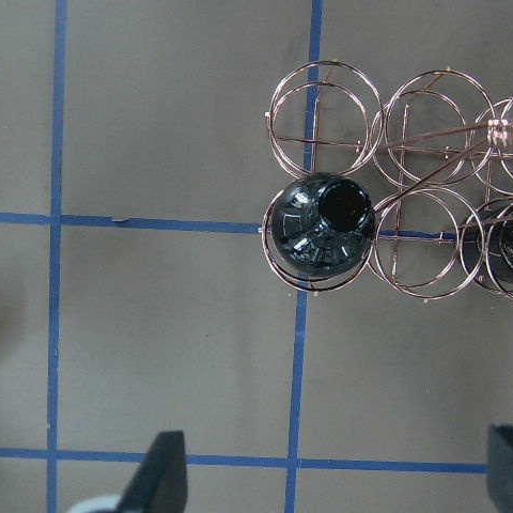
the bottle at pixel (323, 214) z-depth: 235mm.
